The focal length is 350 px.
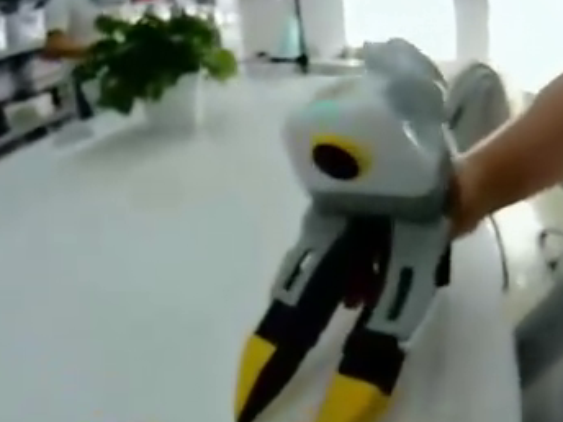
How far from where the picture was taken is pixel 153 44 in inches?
24.51

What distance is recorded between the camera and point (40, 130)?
2.178 m

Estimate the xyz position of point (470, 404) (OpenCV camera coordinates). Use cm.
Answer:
(12.2, 10.9, 16.6)

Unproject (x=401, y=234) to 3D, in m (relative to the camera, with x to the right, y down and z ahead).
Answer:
(0.060, 0.010, 0.166)

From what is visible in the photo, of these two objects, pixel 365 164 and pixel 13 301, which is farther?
pixel 13 301

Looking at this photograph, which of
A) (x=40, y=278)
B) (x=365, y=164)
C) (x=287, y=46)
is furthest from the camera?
(x=287, y=46)

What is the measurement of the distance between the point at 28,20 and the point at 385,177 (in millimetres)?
2485

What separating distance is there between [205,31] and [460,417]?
0.756 meters

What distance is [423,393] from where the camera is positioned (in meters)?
0.177

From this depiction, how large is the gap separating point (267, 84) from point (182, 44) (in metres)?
0.890

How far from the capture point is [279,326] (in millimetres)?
170

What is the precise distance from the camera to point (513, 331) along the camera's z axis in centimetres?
21.7

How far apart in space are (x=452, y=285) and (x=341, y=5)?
5.358 metres

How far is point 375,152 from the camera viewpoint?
0.145 m

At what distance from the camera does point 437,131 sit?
14.8 cm

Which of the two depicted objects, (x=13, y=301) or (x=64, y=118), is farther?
(x=64, y=118)

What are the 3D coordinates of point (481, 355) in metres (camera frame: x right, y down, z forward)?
(0.145, 0.091, 0.200)

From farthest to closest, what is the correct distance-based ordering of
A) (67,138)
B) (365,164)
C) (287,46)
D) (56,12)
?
1. (287,46)
2. (56,12)
3. (67,138)
4. (365,164)

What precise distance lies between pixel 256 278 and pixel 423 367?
0.147m

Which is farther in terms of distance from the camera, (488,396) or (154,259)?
(154,259)

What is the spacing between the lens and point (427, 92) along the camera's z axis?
5.48 inches

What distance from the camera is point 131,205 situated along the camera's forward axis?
0.413 metres

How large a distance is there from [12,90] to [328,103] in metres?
2.934
